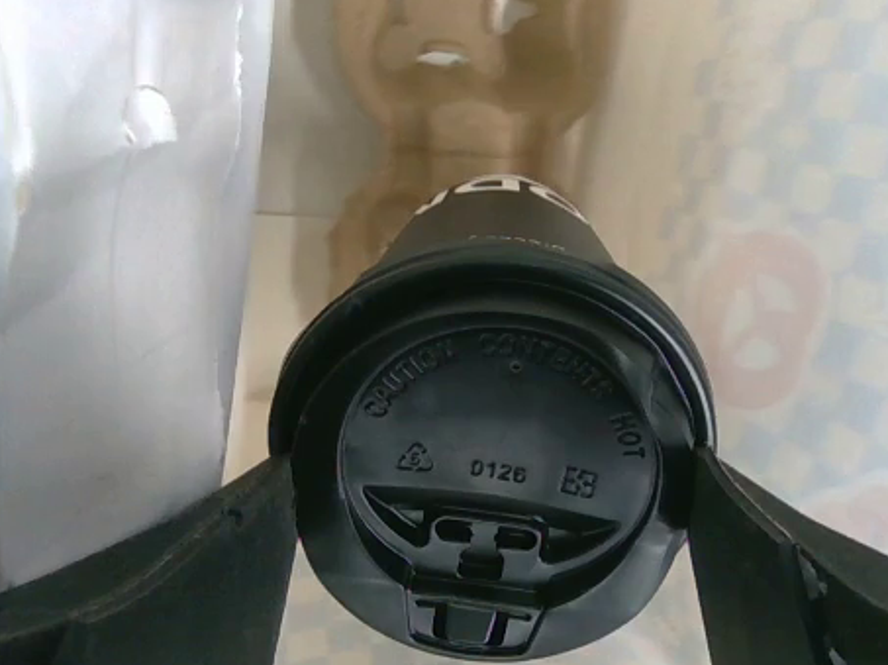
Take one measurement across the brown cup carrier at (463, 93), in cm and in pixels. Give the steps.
Real size ≈ 10.7 cm
Endpoints: (358, 93), (595, 94)
Apparent size = √((595 - 358)² + (94 - 93)²) = 237 px
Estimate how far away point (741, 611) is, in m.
0.114
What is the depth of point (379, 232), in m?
0.344
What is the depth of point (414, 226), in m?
0.186
